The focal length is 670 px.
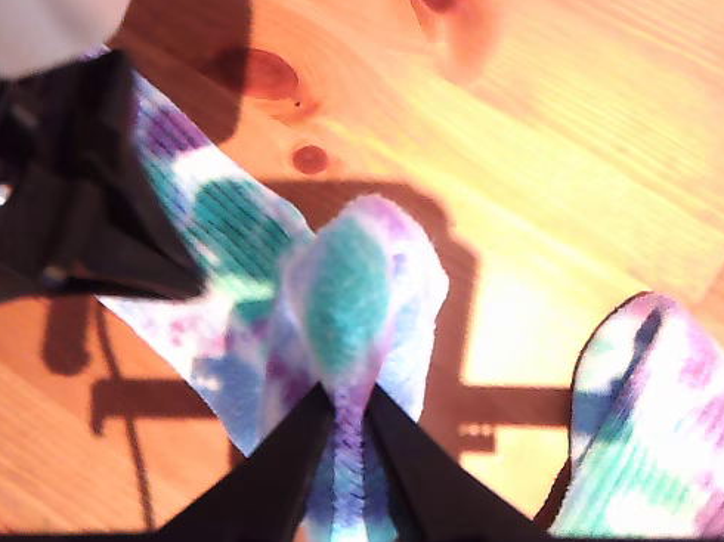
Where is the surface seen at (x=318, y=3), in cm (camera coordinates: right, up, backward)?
(-1.7, 10.7, -26.7)

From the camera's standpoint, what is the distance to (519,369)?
0.828 ft

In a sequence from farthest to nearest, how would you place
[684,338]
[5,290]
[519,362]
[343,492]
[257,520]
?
[519,362]
[684,338]
[5,290]
[343,492]
[257,520]

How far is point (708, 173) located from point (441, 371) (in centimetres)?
12.2

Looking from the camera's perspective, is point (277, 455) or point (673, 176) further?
point (673, 176)

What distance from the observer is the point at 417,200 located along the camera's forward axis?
259 millimetres

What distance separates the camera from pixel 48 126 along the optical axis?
0.174m

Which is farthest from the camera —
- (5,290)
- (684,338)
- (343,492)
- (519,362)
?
(519,362)

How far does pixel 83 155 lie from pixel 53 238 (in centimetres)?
3.3

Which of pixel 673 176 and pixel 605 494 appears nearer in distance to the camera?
pixel 605 494

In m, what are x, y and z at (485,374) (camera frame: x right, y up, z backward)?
(0.046, -0.039, -0.253)

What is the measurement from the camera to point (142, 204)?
0.683ft

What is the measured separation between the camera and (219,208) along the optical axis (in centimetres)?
26.2

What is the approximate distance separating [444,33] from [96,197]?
153mm

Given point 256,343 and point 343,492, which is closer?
point 343,492

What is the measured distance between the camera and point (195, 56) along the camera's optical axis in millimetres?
269

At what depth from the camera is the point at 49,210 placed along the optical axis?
163 mm

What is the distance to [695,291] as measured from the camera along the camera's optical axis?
25.0 centimetres

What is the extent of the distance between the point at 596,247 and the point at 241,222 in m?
0.134

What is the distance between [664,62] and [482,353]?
129 millimetres

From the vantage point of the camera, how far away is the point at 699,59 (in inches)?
10.04

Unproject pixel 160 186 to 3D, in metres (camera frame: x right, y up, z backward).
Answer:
(-0.080, 0.033, -0.263)

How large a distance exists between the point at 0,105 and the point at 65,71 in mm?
36
